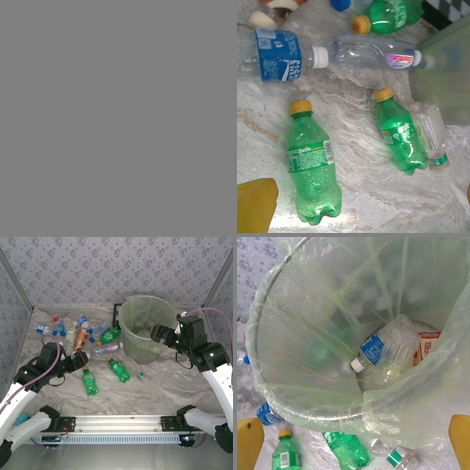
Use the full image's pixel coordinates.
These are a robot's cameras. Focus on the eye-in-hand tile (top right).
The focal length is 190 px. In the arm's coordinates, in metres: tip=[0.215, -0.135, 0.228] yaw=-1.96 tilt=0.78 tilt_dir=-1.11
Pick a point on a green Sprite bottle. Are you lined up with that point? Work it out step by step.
Green Sprite bottle: pixel (311, 170)
Where the gripper would land if lowered straight down: (296, 158)
Offset right in the image ≈ 0.016 m
Offset up in the image ≈ -0.014 m
Image right, in the arm's axes = (cos(yaw), sin(yaw)) = (cos(-1.96), sin(-1.96)) = (-0.379, -0.925)
Image up, in the arm's axes = (-sin(yaw), cos(yaw)) = (0.925, -0.379)
Move = offset right × image right + offset up × image up = 0.016 × (-0.379, -0.925) + (-0.014) × (0.925, -0.379) = (-0.019, -0.009) m
Target = tip + move = (0.215, -0.135) + (-0.019, -0.009) = (0.196, -0.144) m
Length of the move = √((-0.019)² + (-0.009)²) = 0.021 m
Lined up (within 0.02 m)? 0.021 ≥ 0.02, so no
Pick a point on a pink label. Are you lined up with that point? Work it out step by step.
Pink label: pixel (400, 61)
Where the gripper would land if lowered straight down: (296, 158)
Offset right in the image ≈ 0.169 m
Offset up in the image ≈ 0.162 m
Image right, in the arm's axes = (cos(yaw), sin(yaw)) = (cos(-1.96), sin(-1.96)) = (-0.379, -0.925)
Image up, in the arm's axes = (-sin(yaw), cos(yaw)) = (0.925, -0.379)
Move = offset right × image right + offset up × image up = 0.169 × (-0.379, -0.925) + 0.162 × (0.925, -0.379) = (0.086, -0.218) m
Target = tip + move = (0.215, -0.135) + (0.086, -0.218) = (0.301, -0.353) m
Length of the move = √(0.086² + (-0.218)²) = 0.234 m
Lined up (within 0.02 m)? 0.234 ≥ 0.02, so no
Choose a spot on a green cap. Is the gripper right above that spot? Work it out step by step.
Green cap: pixel (438, 160)
Where the gripper would land if lowered straight down: (296, 158)
Offset right in the image ≈ 0.282 m
Offset up in the image ≈ -0.020 m
Image right, in the arm's axes = (cos(yaw), sin(yaw)) = (cos(-1.96), sin(-1.96)) = (-0.379, -0.925)
Image up, in the arm's axes = (-sin(yaw), cos(yaw)) = (0.925, -0.379)
Move = offset right × image right + offset up × image up = 0.282 × (-0.379, -0.925) + (-0.020) × (0.925, -0.379) = (-0.125, -0.253) m
Target = tip + move = (0.215, -0.135) + (-0.125, -0.253) = (0.090, -0.388) m
Length of the move = √((-0.125)² + (-0.253)²) = 0.282 m
Lined up (within 0.02 m)? 0.282 ≥ 0.02, so no
